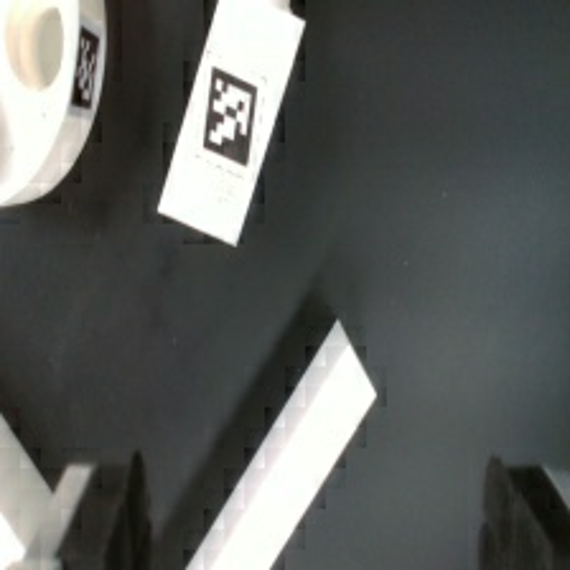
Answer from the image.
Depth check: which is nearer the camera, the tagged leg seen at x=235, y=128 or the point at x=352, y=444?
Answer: the tagged leg seen at x=235, y=128
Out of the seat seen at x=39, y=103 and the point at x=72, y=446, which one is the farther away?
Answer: the point at x=72, y=446
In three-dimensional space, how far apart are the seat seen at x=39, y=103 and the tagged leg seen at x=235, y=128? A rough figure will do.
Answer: 3 in
